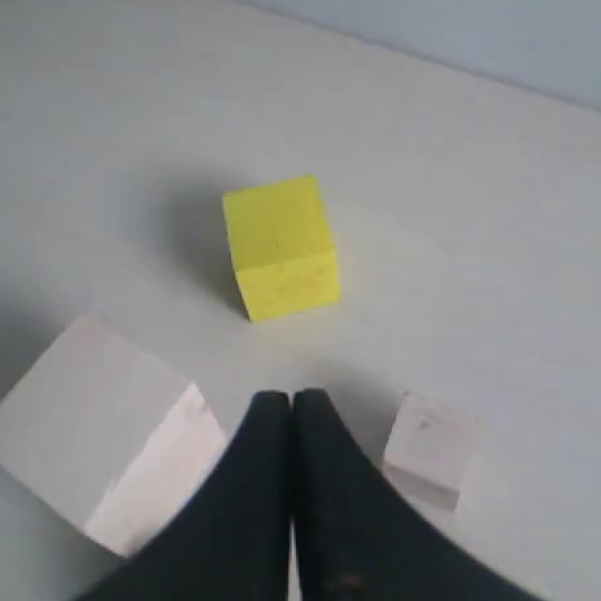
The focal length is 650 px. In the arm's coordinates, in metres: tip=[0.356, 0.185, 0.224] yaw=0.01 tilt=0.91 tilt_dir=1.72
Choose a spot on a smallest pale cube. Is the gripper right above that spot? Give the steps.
Smallest pale cube: pixel (431, 449)
Where the gripper would land: (360, 576)
Gap right in the picture ≈ 0.041 m
Gap up in the picture ≈ 0.055 m
Picture right, in the arm's axes = (cos(yaw), sin(yaw)) = (cos(0.01), sin(0.01)) = (1.000, 0.010)
Picture up, in the arm's axes = (-sin(yaw), cos(yaw)) = (-0.010, 1.000)
Move = gap right × picture right + gap up × picture up = 0.041 × (1.000, 0.010) + 0.055 × (-0.010, 1.000) = (0.040, 0.055) m
Target = tip + move = (0.356, 0.185) + (0.040, 0.055) = (0.396, 0.240) m
Distance to move = √(0.040² + 0.055²) = 0.068 m
Lined up (within 0.02 m)? 0.068 ≥ 0.02, so no
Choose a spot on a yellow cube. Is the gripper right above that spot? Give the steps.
Yellow cube: pixel (282, 245)
Where the gripper would land: (360, 576)
Gap right in the picture ≈ -0.033 m
Gap up in the picture ≈ 0.168 m
Picture right, in the arm's axes = (cos(yaw), sin(yaw)) = (cos(0.01), sin(0.01)) = (1.000, 0.010)
Picture up, in the arm's axes = (-sin(yaw), cos(yaw)) = (-0.010, 1.000)
Move = gap right × picture right + gap up × picture up = -0.033 × (1.000, 0.010) + 0.168 × (-0.010, 1.000) = (-0.035, 0.168) m
Target = tip + move = (0.356, 0.185) + (-0.035, 0.168) = (0.321, 0.353) m
Distance to move = √((-0.035)² + 0.168²) = 0.172 m
Lined up (within 0.02 m)? 0.172 ≥ 0.02, so no
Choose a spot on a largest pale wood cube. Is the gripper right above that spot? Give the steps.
Largest pale wood cube: pixel (94, 423)
Where the gripper would land: (360, 576)
Gap right in the picture ≈ -0.120 m
Gap up in the picture ≈ 0.060 m
Picture right, in the arm's axes = (cos(yaw), sin(yaw)) = (cos(0.01), sin(0.01)) = (1.000, 0.010)
Picture up, in the arm's axes = (-sin(yaw), cos(yaw)) = (-0.010, 1.000)
Move = gap right × picture right + gap up × picture up = -0.120 × (1.000, 0.010) + 0.060 × (-0.010, 1.000) = (-0.121, 0.059) m
Target = tip + move = (0.356, 0.185) + (-0.121, 0.059) = (0.235, 0.244) m
Distance to move = √((-0.121)² + 0.059²) = 0.135 m
Lined up (within 0.02 m)? 0.135 ≥ 0.02, so no
